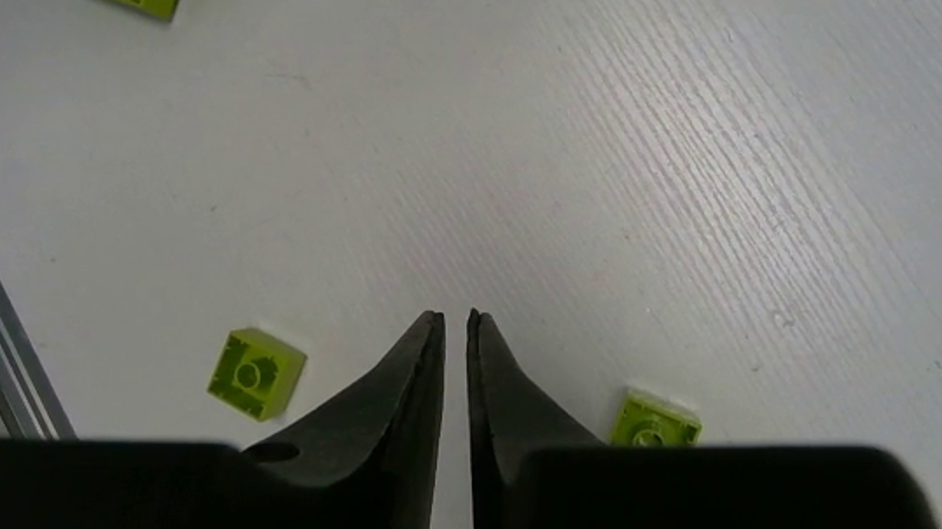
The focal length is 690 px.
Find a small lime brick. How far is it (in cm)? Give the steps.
Position in the image: (257, 374)
Edges: (220, 357), (293, 391)
Size in the image = sqrt((293 - 220)^2 + (391 - 357)^2) = 81 px
Real size: about 3.7 cm
Distance from the camera = focal length * real size / size in the image = 690 * 3.7 / 81 = 31.5 cm
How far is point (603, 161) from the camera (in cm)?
30.1
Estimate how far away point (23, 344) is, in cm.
37.2
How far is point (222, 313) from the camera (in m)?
0.343
